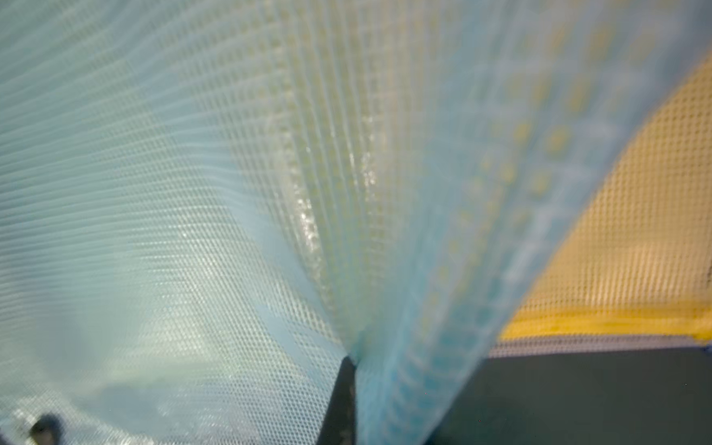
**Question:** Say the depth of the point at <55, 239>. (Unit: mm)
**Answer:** The point at <55, 239> sits about 112 mm away.

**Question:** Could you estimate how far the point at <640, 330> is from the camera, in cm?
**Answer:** Somewhere near 13.4 cm.

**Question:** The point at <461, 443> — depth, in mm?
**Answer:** The depth is 198 mm.

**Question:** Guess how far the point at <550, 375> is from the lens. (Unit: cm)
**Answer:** The point at <550, 375> sits about 17.9 cm away.

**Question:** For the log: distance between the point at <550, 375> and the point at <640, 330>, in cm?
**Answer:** roughly 6.4 cm

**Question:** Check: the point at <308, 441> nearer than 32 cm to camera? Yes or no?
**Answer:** yes

